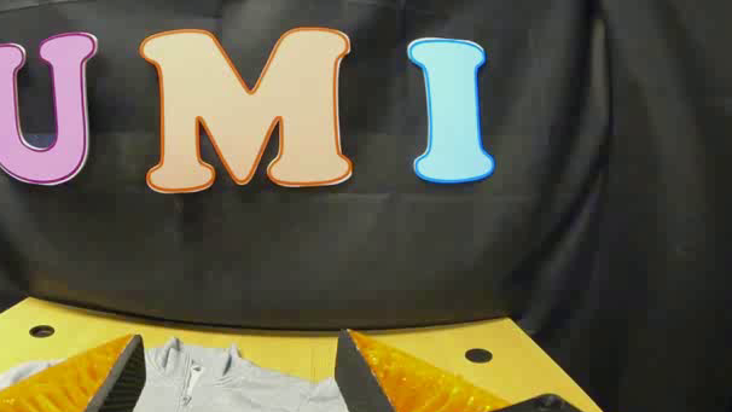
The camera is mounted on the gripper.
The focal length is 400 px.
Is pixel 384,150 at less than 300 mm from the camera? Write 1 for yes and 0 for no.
0
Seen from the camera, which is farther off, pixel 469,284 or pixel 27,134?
pixel 469,284
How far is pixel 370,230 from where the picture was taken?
approx. 742 mm
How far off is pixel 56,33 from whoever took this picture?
approx. 475 mm
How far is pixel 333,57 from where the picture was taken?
approx. 667 mm
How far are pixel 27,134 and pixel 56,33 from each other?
approx. 233 mm
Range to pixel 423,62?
approx. 730 mm
